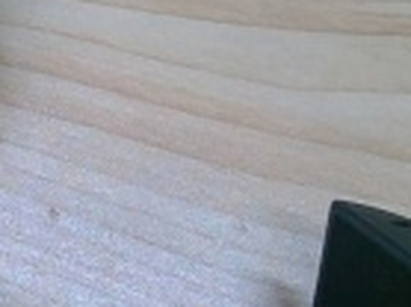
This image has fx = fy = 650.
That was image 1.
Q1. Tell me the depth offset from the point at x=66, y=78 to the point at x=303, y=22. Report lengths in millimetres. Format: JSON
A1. {"estimate_mm": 21}

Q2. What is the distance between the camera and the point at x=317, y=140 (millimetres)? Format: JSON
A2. {"estimate_mm": 133}

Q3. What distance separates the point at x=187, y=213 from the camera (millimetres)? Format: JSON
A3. {"estimate_mm": 118}

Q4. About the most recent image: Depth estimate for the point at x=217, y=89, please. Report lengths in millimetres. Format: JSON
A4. {"estimate_mm": 136}

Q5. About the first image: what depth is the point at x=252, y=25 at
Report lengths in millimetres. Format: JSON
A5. {"estimate_mm": 148}

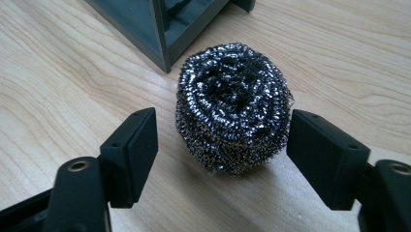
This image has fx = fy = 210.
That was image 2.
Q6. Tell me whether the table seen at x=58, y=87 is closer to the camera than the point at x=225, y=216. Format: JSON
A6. {"estimate": false}

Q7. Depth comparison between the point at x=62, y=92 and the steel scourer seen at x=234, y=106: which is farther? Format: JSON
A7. {"estimate": "point at x=62, y=92"}

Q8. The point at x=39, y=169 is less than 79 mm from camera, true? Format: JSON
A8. {"estimate": false}

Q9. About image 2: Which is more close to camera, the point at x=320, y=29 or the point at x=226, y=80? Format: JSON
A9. {"estimate": "point at x=226, y=80"}

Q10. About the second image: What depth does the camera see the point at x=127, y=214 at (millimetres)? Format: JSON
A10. {"estimate_mm": 110}

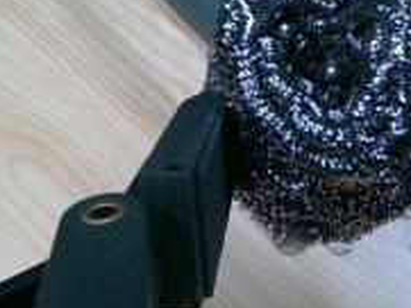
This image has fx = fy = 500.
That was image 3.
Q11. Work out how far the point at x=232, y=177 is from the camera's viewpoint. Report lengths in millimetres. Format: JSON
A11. {"estimate_mm": 99}

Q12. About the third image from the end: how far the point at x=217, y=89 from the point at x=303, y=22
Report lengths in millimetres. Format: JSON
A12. {"estimate_mm": 28}

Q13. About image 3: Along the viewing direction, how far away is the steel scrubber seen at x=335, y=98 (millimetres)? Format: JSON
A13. {"estimate_mm": 92}

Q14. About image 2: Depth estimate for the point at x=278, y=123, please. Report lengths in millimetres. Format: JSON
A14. {"estimate_mm": 76}

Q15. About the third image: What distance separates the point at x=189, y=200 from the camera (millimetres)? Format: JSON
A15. {"estimate_mm": 74}

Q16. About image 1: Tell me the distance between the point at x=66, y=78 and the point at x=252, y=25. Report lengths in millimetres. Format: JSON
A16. {"estimate_mm": 43}

